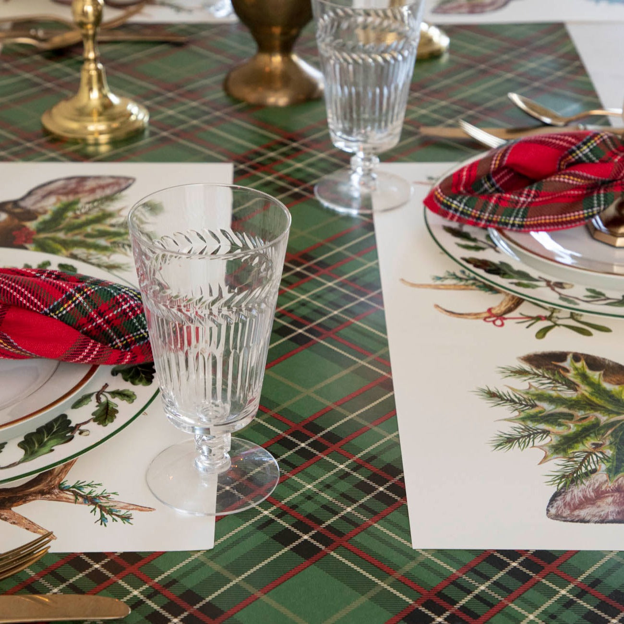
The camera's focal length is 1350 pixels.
(1) What is the distance between the camera and pixel <312, 198>?
Solution: 100.6 cm
(2) Is the distance from the camera to the fluted glass tumbler at pixel <211, 334> greater than the distance to pixel <573, 321>? Answer yes or no.
Solution: no
(3) camera to the glass foot base at pixel <209, 486> distance pls
Solution: 72.4 cm
(4) Depth reading at the gold knife at pixel <510, 131>?
Solution: 108.0 cm
